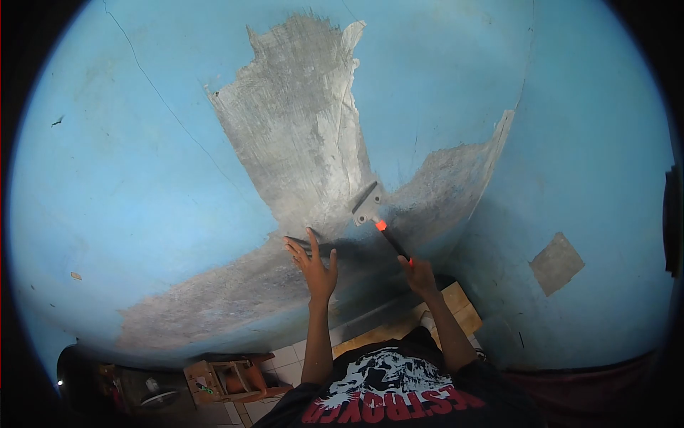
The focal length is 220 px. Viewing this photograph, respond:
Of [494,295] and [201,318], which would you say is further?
[494,295]

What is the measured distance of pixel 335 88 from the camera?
29.5cm

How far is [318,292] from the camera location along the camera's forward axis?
0.510 metres

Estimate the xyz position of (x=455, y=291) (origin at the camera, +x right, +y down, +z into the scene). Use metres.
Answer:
(0.842, 0.545, 1.479)

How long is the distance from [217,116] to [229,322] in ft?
3.036

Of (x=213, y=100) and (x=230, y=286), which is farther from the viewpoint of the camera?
(x=230, y=286)

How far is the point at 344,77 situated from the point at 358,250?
0.594 m

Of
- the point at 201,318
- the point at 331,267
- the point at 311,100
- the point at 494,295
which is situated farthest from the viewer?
the point at 494,295

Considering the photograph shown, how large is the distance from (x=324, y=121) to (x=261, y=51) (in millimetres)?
159

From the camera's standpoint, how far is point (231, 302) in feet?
2.261

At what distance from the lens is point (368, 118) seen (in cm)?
36.6

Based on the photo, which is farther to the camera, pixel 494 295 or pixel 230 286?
pixel 494 295

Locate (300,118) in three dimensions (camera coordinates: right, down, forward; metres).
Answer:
(-0.072, -0.162, 0.314)

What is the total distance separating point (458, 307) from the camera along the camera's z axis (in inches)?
54.74

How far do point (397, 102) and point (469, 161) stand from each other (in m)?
0.423

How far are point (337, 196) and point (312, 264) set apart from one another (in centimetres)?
18.2

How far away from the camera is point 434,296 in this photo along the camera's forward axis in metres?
0.508

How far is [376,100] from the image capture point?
0.338m

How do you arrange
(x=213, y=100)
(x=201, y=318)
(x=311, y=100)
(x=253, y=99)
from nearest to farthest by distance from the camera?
(x=213, y=100) < (x=253, y=99) < (x=311, y=100) < (x=201, y=318)

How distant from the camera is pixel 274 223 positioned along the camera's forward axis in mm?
479

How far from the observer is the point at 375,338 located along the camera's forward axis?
1.343 meters

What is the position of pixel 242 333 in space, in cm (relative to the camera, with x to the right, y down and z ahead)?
(-58.5, 63.6, 102.7)

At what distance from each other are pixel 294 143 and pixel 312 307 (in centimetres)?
37.2
